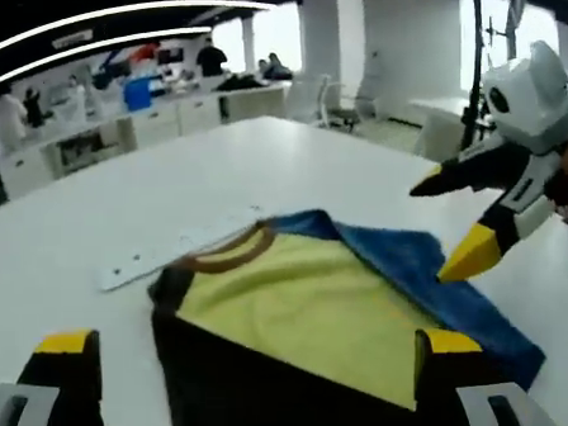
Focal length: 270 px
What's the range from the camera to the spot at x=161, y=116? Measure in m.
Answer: 1.892 m.
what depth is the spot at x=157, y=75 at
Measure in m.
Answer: 4.456 m.
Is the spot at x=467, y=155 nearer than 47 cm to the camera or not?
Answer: Yes.
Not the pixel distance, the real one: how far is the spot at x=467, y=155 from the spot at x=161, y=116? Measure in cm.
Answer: 215.0 cm.
